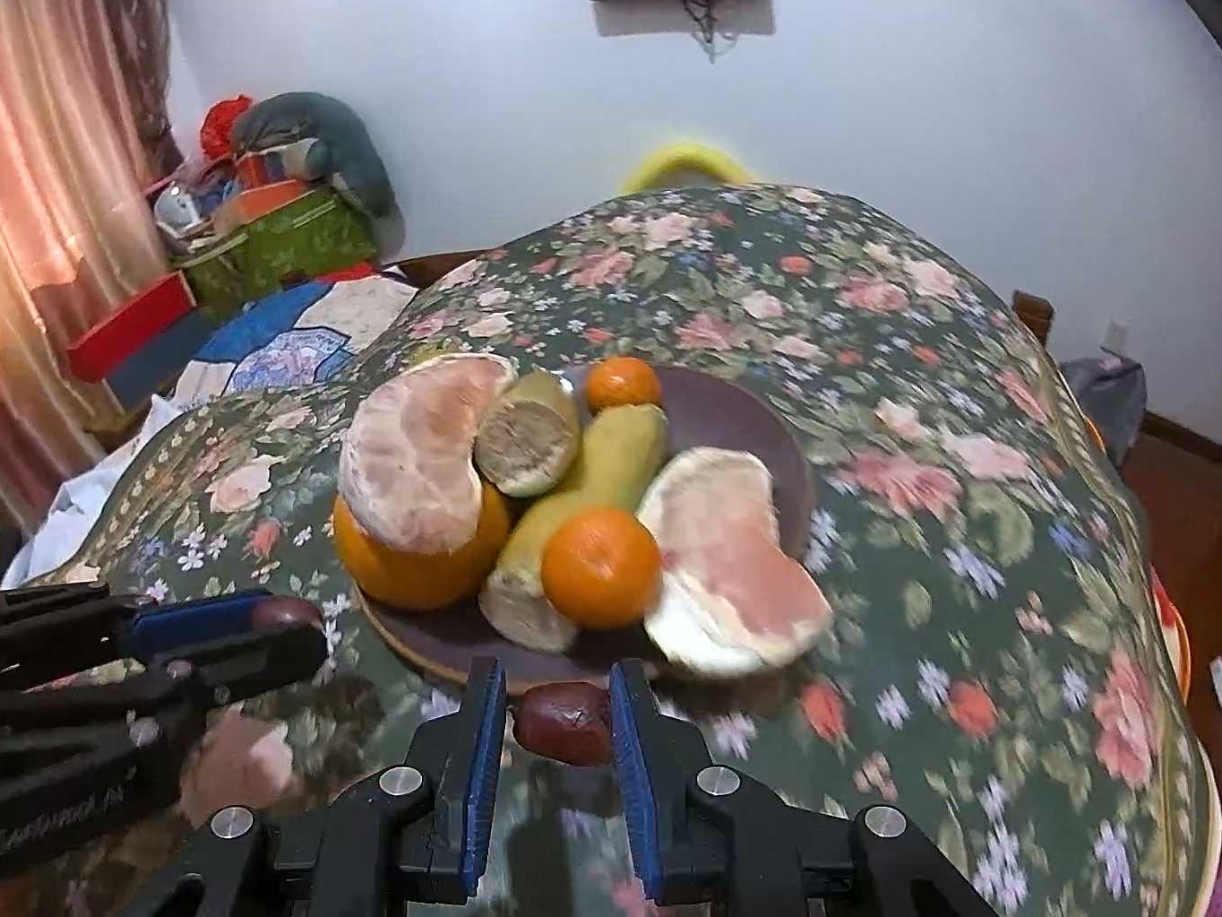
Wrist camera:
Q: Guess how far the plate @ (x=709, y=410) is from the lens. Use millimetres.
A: 247 mm
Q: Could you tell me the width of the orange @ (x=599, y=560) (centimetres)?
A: 3.3 cm
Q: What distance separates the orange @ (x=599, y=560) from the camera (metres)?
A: 0.149 m
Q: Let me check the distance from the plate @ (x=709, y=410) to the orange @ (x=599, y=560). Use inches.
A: 5.3 in
